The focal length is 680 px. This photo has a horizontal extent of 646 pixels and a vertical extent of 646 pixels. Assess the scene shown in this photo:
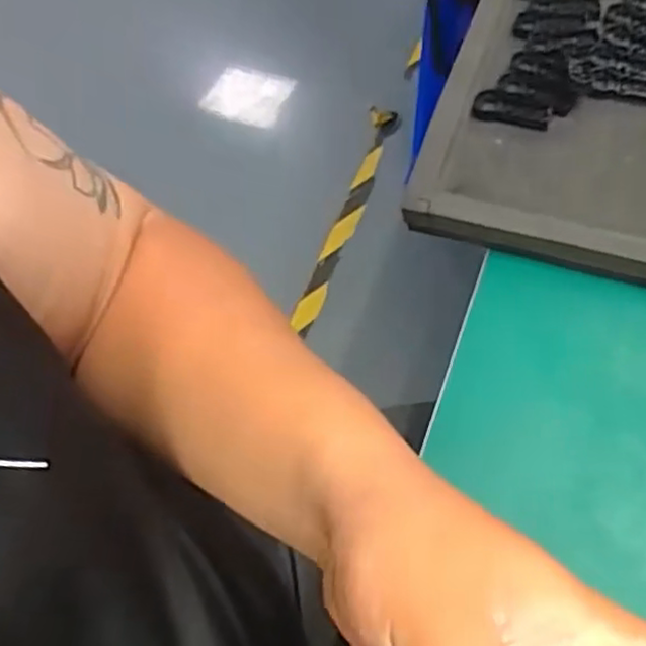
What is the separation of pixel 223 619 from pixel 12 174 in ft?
0.706

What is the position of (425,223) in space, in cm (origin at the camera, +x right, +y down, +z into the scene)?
(7.0, -6.3, 43.4)

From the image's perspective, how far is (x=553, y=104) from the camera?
46.4 cm

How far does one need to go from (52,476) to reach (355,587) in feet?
0.369

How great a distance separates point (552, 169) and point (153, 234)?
24.9 cm

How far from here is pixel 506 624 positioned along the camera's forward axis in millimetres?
205

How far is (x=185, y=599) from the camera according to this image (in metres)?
0.315

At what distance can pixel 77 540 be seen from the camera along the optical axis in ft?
0.865

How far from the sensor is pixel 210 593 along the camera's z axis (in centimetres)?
33.4

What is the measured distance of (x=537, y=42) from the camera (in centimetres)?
49.7

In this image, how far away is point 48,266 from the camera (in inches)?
11.55

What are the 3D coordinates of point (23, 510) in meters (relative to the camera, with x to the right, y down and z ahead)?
(-0.092, 0.062, 0.243)

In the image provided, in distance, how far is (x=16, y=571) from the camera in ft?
0.780

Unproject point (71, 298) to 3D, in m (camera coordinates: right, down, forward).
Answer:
(-0.097, -0.009, 0.309)

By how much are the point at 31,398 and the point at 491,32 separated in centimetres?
42.1

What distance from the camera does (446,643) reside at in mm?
194

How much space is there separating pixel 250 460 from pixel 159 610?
2.84 inches
